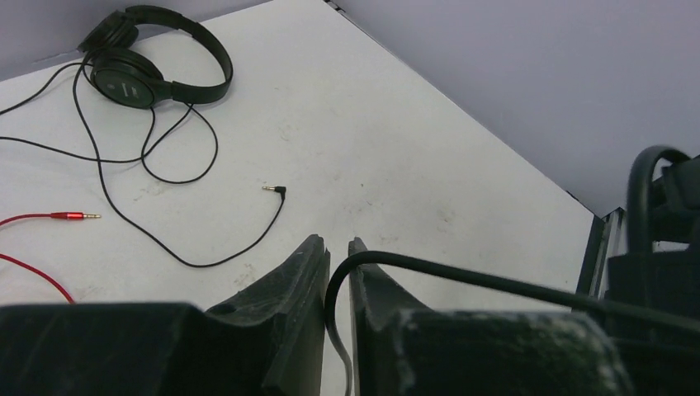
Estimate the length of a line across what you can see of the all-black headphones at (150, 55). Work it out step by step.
Real span ~ 17.3 cm
Edges: (91, 60), (225, 50)
Apparent span = sqrt((225 - 91)**2 + (60 - 50)**2) = 134 px
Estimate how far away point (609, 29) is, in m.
0.535
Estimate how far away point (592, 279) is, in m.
0.555
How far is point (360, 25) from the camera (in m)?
0.768
